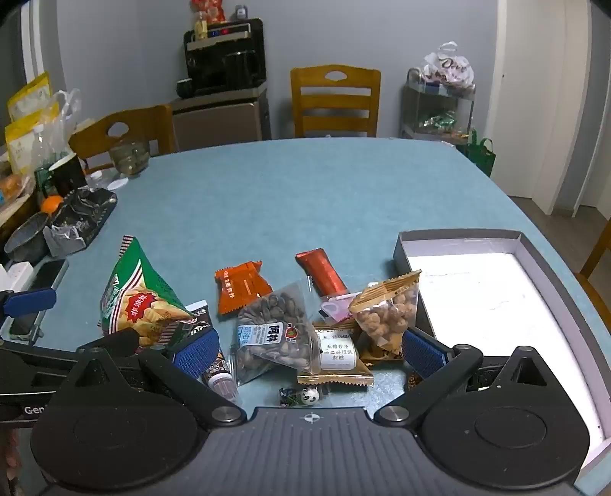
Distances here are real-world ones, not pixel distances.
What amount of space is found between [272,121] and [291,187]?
1.108 m

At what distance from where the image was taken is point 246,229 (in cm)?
41.9

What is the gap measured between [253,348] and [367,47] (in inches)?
58.16

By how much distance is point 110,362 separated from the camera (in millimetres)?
69

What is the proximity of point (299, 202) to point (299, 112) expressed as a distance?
0.980m

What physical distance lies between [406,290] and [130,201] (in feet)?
1.882

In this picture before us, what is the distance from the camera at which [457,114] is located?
1.244 metres

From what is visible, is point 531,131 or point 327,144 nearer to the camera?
point 327,144

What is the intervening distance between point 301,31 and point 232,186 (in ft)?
3.729

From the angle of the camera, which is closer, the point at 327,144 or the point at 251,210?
the point at 251,210

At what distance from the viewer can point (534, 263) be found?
1.012ft

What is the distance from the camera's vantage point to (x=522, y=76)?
1.162m

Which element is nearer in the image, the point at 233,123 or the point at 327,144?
the point at 327,144

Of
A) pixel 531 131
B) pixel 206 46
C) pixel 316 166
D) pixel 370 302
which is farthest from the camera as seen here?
pixel 531 131

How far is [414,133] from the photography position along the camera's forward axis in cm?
126.4

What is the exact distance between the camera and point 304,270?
1.195ft

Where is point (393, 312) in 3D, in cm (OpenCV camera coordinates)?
(7.2, 4.3, 24.0)

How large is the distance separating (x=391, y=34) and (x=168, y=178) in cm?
129.0

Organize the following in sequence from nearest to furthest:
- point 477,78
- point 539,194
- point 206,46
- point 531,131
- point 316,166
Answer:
point 316,166 → point 206,46 → point 477,78 → point 531,131 → point 539,194

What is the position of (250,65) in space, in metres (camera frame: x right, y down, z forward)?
(-0.280, -0.927, 1.105)

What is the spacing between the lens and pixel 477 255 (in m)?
0.338

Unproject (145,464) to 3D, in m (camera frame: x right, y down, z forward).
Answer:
(-0.031, 0.038, 0.037)

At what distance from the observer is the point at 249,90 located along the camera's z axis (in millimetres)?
1019
